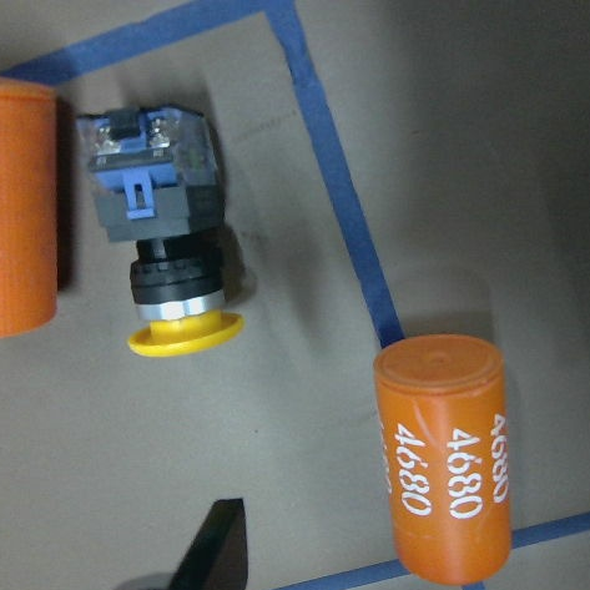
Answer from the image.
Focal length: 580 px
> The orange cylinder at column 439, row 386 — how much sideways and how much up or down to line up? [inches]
0.4 inches right and 1.0 inches up
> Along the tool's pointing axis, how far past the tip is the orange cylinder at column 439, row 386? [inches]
1.2 inches
